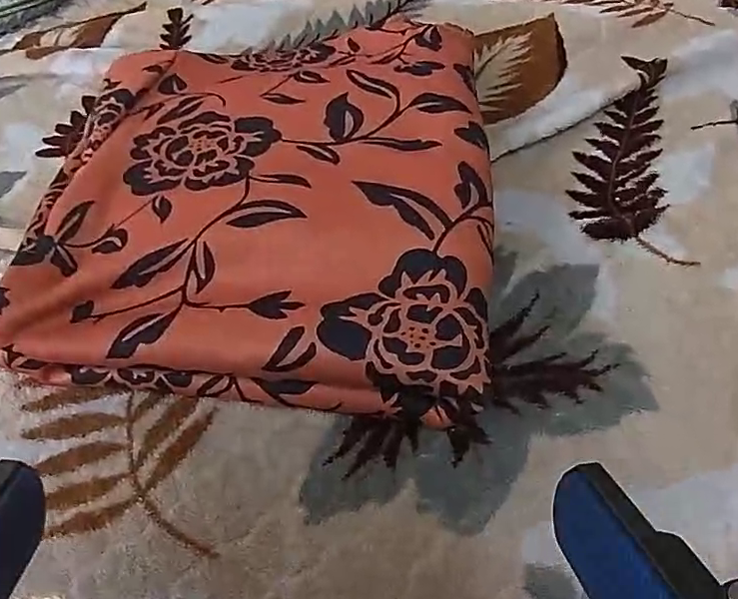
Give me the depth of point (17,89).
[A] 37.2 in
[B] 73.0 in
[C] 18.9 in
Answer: C
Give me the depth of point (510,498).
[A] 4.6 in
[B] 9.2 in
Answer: B
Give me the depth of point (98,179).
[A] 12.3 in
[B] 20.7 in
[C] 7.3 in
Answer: A
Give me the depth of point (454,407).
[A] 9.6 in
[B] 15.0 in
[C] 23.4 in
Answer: A
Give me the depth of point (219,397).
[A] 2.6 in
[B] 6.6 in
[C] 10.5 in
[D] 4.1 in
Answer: C
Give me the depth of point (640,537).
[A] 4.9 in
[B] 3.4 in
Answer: B
